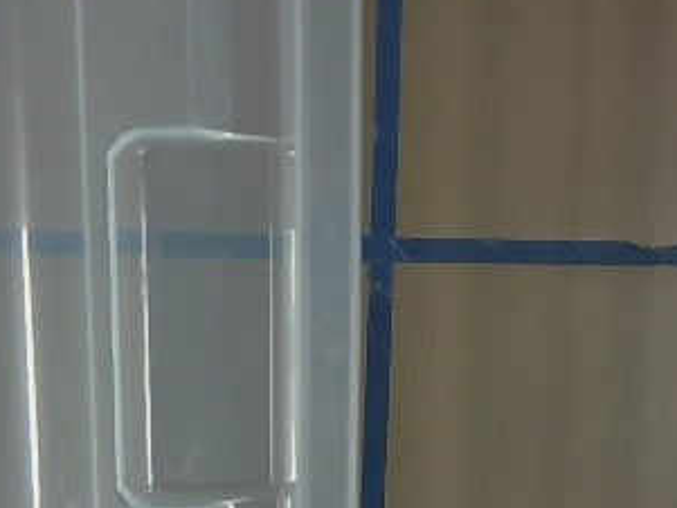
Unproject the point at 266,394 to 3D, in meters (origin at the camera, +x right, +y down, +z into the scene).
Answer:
(-0.029, 0.057, 0.424)

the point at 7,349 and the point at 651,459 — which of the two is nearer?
the point at 7,349

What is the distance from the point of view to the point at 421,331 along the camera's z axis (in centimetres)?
42.8

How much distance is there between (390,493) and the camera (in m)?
0.435

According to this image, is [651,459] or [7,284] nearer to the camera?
[7,284]

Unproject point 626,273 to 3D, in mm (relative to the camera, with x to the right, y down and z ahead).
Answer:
(118, 8, 434)

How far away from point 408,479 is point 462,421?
3.4 cm

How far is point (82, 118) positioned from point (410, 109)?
5.02 inches

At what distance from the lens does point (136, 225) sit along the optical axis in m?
0.413

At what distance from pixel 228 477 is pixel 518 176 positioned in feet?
0.559

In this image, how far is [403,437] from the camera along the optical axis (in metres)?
0.432

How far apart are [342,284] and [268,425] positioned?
19.4cm

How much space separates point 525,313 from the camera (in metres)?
0.432

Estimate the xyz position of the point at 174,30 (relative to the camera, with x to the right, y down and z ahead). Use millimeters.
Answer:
(-63, -85, 407)

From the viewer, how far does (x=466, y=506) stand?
1.437 feet

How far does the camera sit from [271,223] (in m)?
0.417

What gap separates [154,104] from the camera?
40.9 centimetres

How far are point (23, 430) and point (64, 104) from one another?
5.14 inches

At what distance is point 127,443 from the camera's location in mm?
421

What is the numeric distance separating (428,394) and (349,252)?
0.197 m
